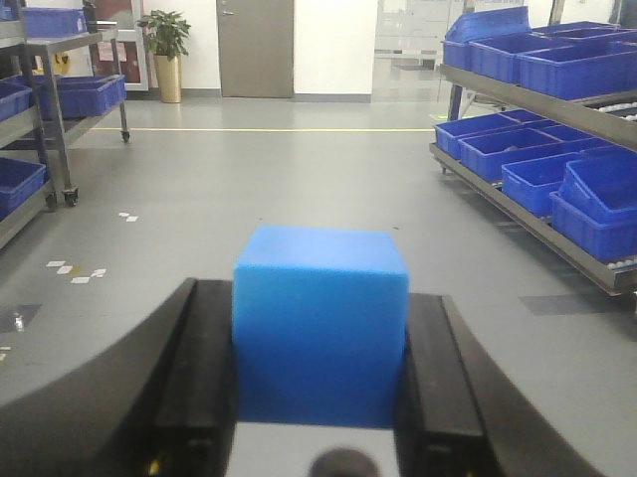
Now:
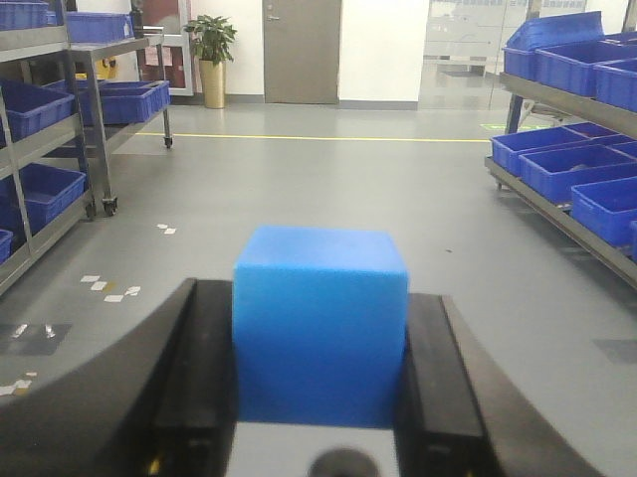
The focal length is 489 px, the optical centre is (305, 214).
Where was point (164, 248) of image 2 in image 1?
[128, 235]
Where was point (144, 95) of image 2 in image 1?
[101, 89]
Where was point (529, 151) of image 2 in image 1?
[467, 136]
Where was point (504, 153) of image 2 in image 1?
[445, 139]
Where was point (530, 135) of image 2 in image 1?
[468, 122]
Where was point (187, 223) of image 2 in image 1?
[149, 211]
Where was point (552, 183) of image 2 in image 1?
[486, 163]
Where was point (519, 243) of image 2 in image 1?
[459, 220]
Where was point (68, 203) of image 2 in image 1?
[29, 193]
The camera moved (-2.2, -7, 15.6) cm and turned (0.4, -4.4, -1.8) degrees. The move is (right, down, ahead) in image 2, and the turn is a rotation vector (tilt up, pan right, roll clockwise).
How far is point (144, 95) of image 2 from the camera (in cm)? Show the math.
Match in image 1: (101, 89)
Lens distortion: small
Corrected for the turn = (101, 89) rotated by (-0.4, 4.4, 1.8) degrees = (148, 90)
Parallax in y = 90 - 95 = -5 px, too small to triangulate
Depth: about 308.8 cm
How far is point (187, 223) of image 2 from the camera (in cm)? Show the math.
Match in image 1: (149, 211)
Lens distortion: small
Corrected for the turn = (149, 211) rotated by (-0.4, 4.4, 1.8) degrees = (190, 210)
Parallax in y = 210 - 223 = -13 px
Pixels from centre = 210 - 214 = -4 px
Depth = (focal length * move down - pixels from centre * move ahead) / parallax = (489 * (-7) - (-4) * 15.6) / (-13) = (-3423 - (-62.4)) / (-13) = -3360.6 / (-13) = 258.5 cm
